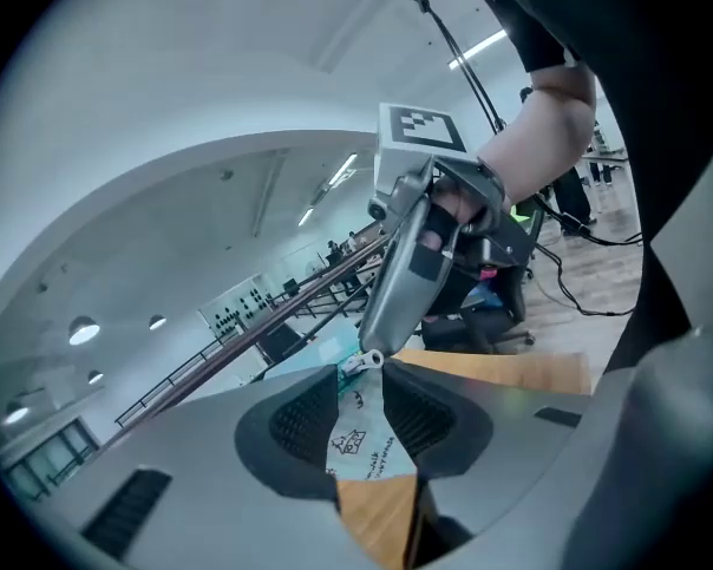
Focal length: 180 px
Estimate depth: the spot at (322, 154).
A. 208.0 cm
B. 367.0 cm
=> B.
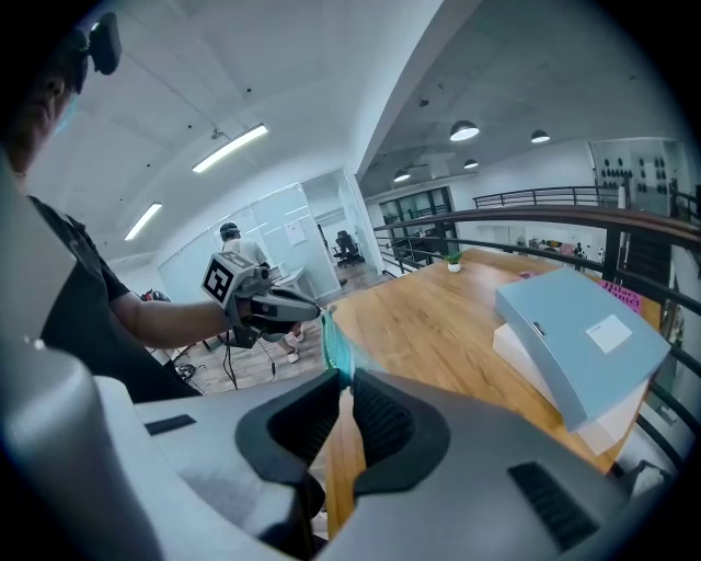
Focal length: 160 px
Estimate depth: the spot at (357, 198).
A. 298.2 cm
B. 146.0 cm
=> A.
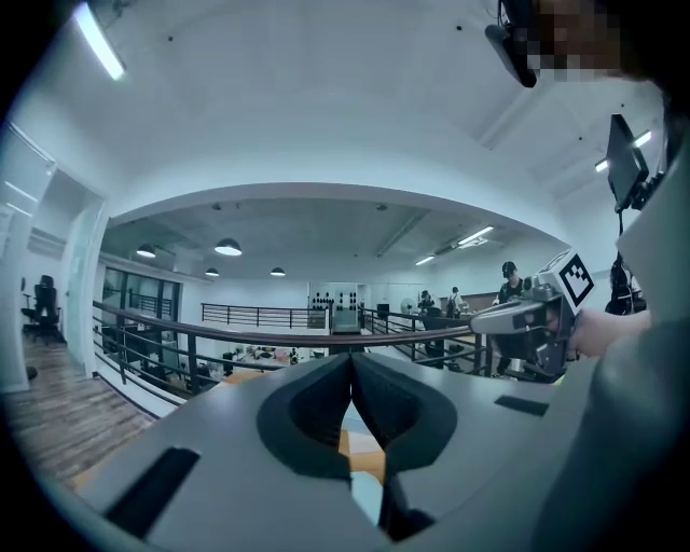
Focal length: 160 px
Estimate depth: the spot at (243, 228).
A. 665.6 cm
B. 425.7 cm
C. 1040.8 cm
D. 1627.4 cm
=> B.
